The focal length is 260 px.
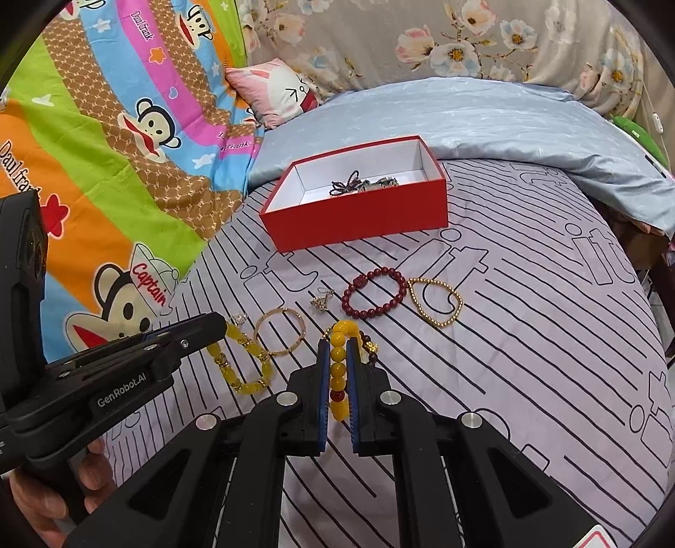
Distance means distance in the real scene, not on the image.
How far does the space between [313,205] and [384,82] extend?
1.070 m

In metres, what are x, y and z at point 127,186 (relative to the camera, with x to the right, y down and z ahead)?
(-0.397, -0.183, 0.345)

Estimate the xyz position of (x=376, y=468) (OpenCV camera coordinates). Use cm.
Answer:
(2.7, 13.3, 15.2)

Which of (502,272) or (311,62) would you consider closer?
(502,272)

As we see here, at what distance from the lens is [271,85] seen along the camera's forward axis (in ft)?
2.628

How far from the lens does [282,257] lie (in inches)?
13.83

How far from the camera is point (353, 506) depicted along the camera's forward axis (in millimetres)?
134

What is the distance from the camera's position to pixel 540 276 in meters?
0.209

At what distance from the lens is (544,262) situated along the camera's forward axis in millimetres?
216

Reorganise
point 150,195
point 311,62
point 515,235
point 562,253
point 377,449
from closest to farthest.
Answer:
point 377,449 < point 562,253 < point 515,235 < point 150,195 < point 311,62

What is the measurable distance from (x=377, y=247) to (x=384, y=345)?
127mm

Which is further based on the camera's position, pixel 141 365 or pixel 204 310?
pixel 204 310

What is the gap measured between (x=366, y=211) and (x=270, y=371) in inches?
7.93

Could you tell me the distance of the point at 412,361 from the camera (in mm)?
204

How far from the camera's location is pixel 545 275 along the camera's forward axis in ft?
0.678

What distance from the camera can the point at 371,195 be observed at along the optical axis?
0.276 metres

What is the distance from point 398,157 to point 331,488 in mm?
458
